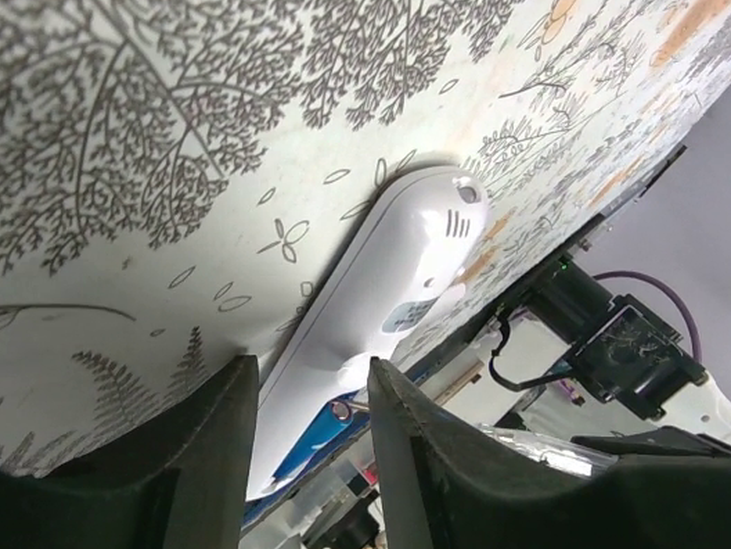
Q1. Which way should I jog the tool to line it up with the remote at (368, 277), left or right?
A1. right

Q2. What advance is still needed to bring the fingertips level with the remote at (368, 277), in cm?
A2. about 1.2 cm

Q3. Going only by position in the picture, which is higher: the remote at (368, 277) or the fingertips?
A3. the remote at (368, 277)

